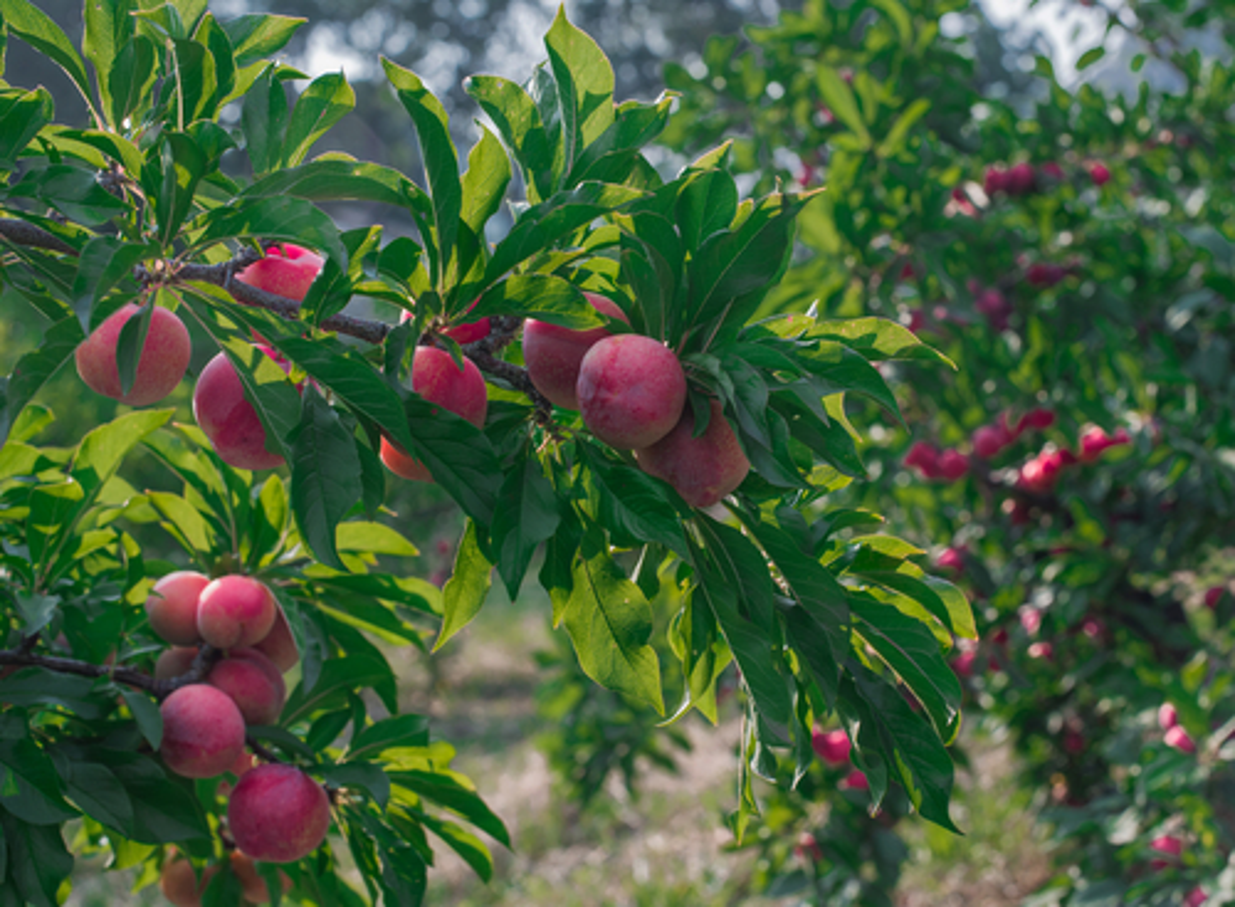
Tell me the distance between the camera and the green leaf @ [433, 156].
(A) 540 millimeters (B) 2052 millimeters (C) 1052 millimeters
(A)
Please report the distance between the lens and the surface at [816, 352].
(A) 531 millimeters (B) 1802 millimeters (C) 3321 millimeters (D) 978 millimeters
(A)
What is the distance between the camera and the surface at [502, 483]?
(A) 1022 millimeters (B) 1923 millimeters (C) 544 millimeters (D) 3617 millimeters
(C)
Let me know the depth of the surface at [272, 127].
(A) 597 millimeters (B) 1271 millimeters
(A)
